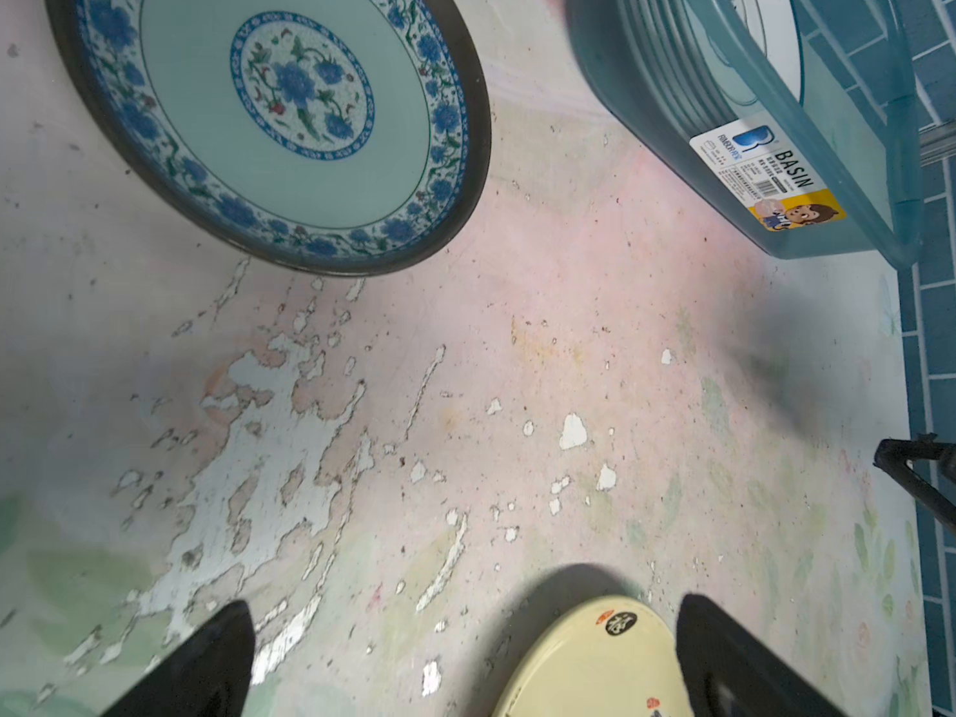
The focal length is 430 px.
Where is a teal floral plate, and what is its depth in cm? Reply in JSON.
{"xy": [276, 70], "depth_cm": 16.6}
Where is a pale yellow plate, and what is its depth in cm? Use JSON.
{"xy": [598, 667], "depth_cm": 22.7}
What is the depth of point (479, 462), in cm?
20.0
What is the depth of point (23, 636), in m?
0.115
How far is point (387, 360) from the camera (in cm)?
18.0
